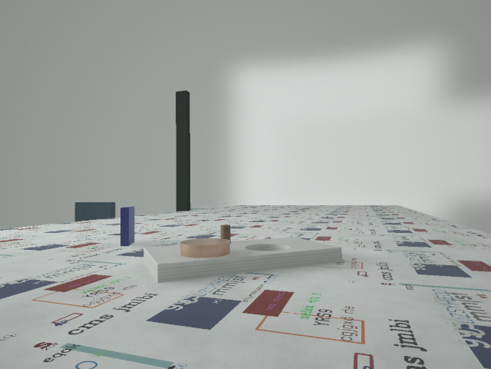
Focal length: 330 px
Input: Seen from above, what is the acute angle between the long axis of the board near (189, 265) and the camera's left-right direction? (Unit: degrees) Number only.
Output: 24
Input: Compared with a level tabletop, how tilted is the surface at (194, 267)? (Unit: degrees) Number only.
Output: 90
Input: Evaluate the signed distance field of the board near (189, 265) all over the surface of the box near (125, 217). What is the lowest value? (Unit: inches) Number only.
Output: 4.6
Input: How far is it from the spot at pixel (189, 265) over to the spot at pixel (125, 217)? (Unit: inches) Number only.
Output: 8.4
